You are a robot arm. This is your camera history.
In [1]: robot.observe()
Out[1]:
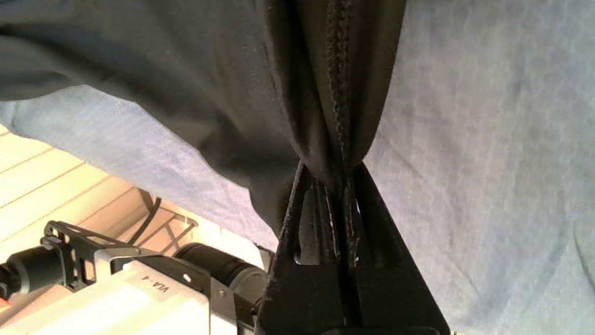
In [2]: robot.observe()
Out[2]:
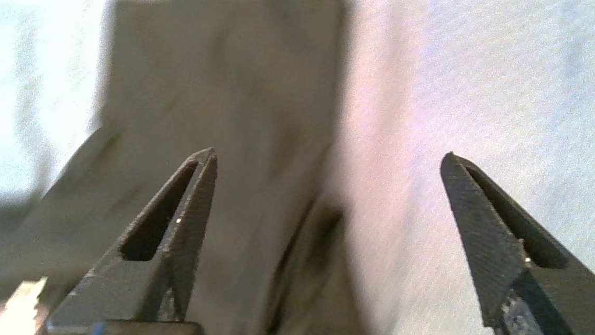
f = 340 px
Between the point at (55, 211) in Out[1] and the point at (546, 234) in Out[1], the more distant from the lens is the point at (55, 211) in Out[1].
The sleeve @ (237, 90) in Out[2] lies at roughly 22.7 cm from the camera.
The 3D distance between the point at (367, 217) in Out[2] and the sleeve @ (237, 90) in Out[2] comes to 11.9 cm.
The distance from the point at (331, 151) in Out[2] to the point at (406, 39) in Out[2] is 8.5 cm.
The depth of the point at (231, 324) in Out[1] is 37.3 cm.
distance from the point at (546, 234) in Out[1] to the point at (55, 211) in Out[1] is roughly 128.2 cm
